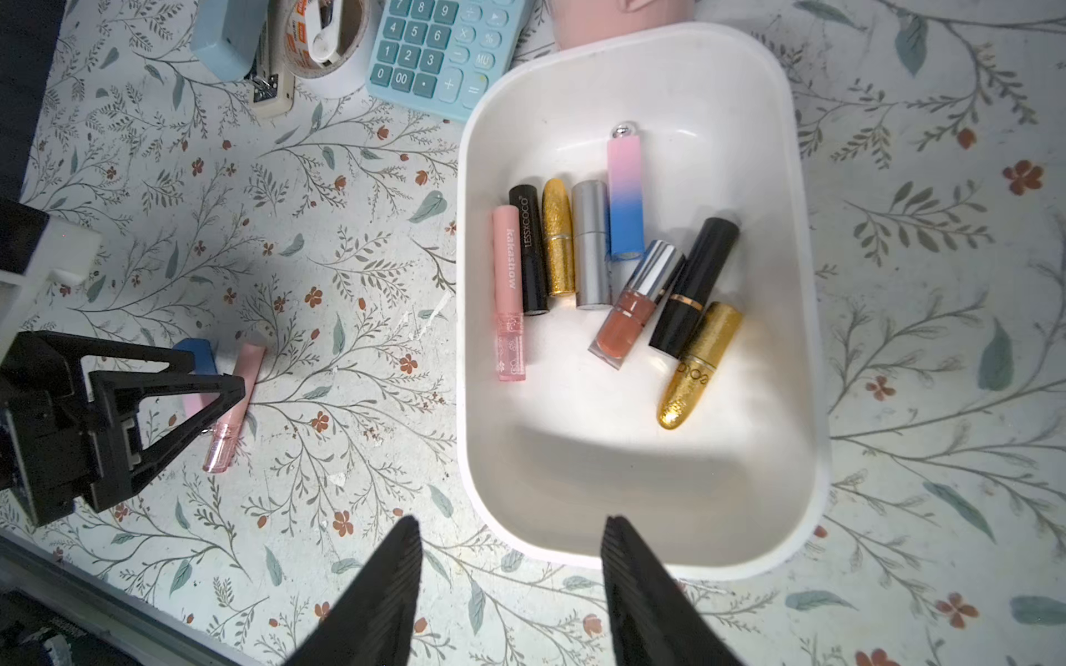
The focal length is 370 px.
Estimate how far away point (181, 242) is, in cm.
36.3
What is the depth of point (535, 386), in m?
0.256
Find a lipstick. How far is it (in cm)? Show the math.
Pixel: (660, 265)
Endpoints: (603, 359), (671, 245)
Size in the image = √((671 − 603)² + (359 − 245)²) = 133 px
Actual size ≈ 7.6 cm
Depth = focal length × actual size / size in the image = 370 × 7.6 / 133 = 21.1 cm
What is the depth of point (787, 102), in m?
0.175
